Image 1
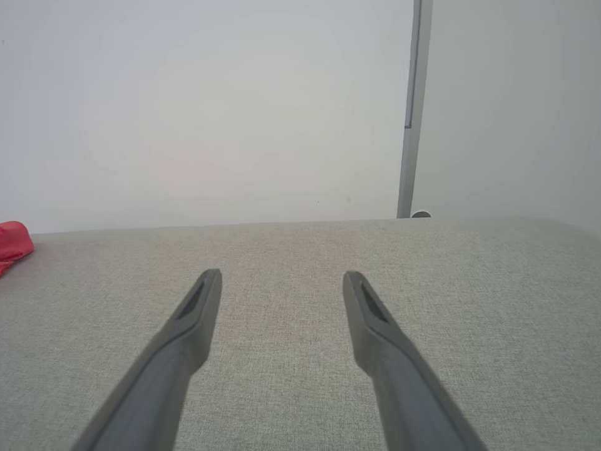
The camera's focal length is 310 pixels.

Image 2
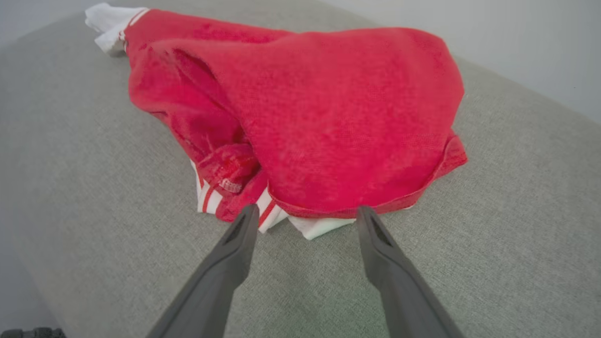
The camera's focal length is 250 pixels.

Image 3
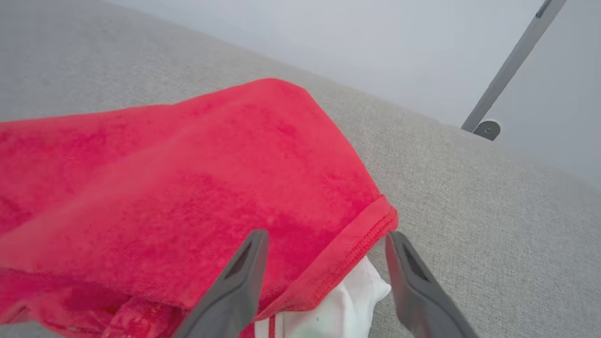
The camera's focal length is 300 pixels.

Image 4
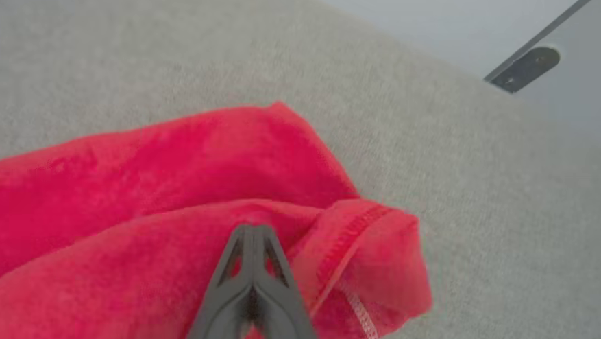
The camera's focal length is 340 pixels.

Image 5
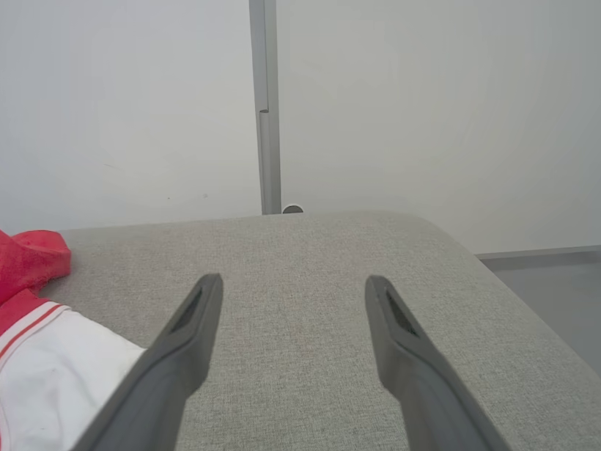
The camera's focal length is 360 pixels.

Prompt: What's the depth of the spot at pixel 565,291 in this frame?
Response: Approx. 944 mm.

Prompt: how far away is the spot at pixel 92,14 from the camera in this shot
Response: Approx. 470 mm.

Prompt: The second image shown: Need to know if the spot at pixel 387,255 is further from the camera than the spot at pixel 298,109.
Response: No.

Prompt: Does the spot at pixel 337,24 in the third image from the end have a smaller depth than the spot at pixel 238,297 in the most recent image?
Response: No.

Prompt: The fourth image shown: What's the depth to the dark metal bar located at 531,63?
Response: Approx. 562 mm.

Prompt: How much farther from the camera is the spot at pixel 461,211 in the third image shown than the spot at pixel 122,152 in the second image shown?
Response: 51 mm.

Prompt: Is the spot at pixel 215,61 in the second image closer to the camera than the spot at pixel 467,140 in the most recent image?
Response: Yes.

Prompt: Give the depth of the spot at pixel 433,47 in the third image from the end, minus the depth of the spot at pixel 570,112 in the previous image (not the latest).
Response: -129 mm.

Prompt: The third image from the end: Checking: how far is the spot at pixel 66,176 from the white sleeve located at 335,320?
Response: Approx. 201 mm.

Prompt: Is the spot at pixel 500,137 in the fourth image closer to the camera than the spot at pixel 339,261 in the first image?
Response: Yes.

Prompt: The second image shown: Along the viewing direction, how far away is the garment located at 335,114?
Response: Approx. 144 mm.

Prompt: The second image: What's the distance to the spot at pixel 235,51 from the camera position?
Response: Approx. 142 mm.

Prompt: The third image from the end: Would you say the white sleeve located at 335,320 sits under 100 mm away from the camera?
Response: No.

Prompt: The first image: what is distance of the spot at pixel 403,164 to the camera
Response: Approx. 634 mm.

